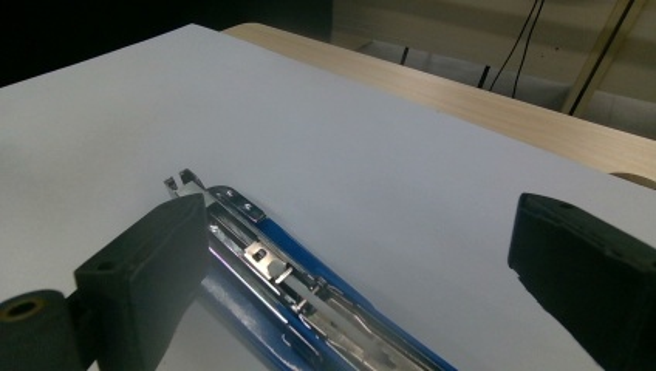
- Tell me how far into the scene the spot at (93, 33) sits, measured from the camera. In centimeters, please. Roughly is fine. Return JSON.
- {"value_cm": 66}
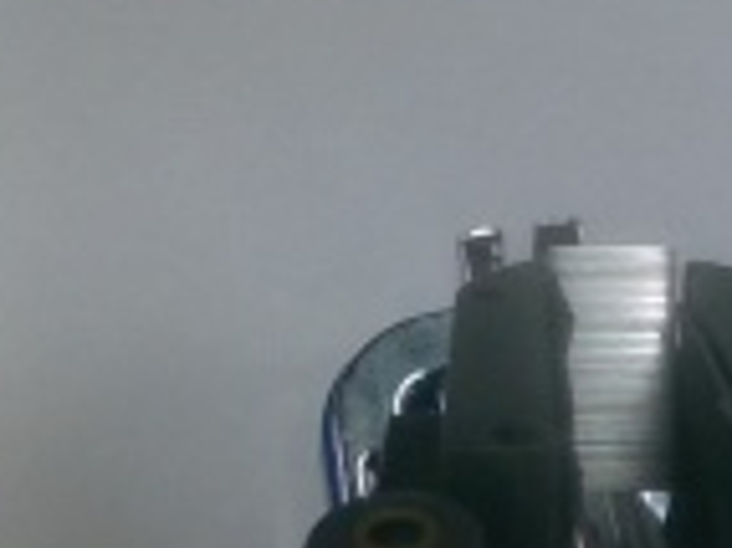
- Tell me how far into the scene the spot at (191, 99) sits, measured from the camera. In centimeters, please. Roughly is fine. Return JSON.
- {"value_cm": 20}
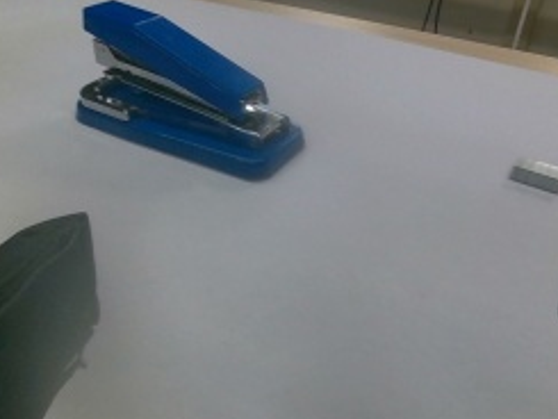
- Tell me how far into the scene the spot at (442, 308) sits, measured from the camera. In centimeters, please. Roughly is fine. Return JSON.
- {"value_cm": 18}
